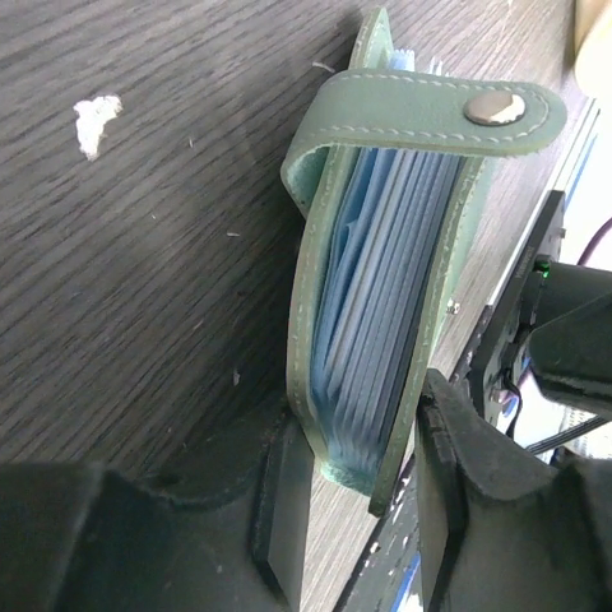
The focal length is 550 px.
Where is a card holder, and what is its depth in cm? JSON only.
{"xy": [397, 145], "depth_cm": 9.9}
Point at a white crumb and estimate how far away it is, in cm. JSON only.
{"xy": [100, 109], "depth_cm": 8.3}
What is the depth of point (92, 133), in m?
0.08
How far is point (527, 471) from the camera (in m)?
0.08
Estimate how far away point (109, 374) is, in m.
0.09
